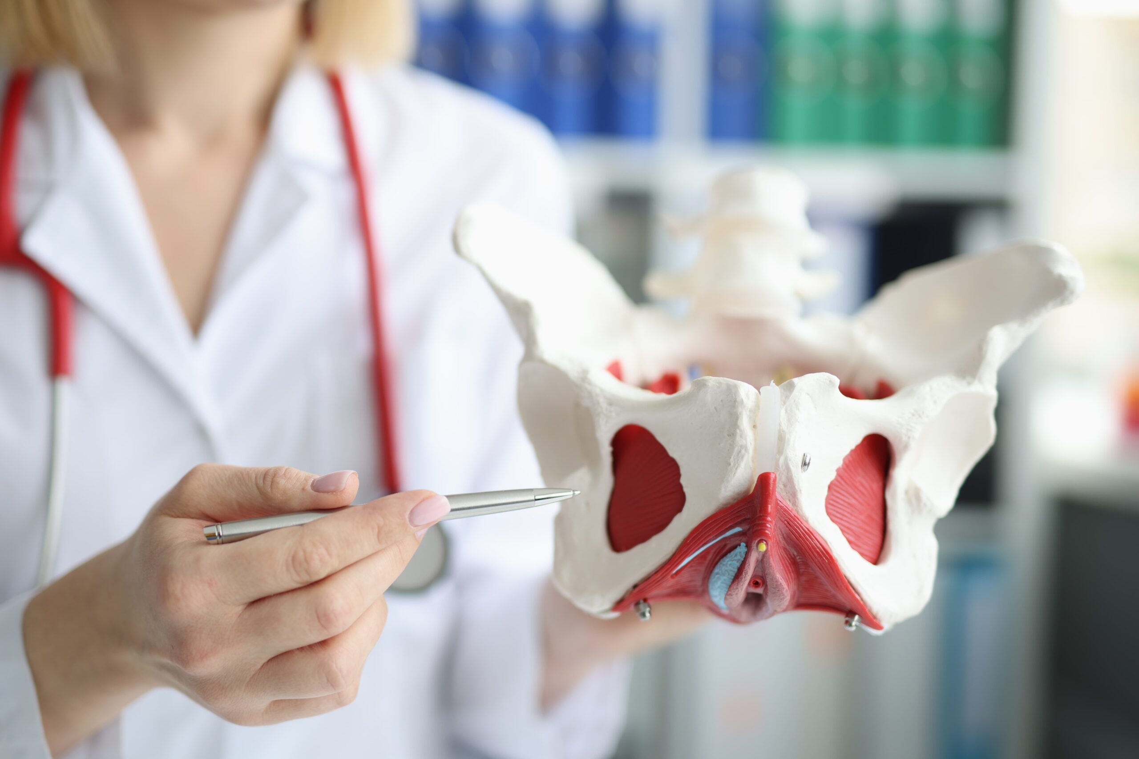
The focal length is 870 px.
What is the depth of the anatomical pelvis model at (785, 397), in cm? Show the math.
Endpoints: (461, 256), (1073, 256)
Real size ≈ 35.0 cm
Size in the image = 1073 - 461 = 612 px
Depth = focal length * real size / size in the image = 870 * 35.0 / 612 = 49.8 cm
